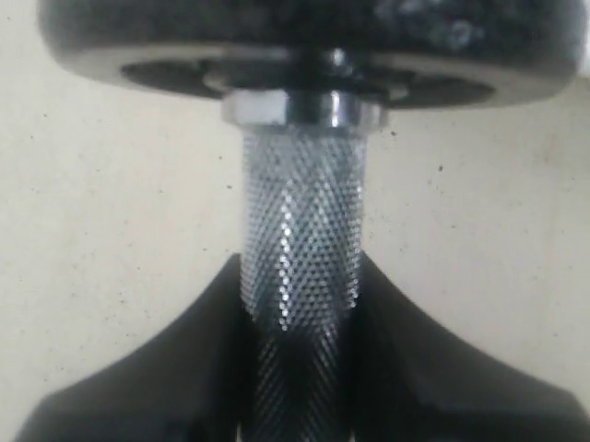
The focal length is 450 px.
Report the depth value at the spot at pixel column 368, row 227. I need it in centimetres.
about 16.7 cm
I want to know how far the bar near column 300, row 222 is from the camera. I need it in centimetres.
about 8.6 cm
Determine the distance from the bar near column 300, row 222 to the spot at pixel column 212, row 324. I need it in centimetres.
about 2.5 cm
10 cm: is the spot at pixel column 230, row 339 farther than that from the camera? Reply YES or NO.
NO
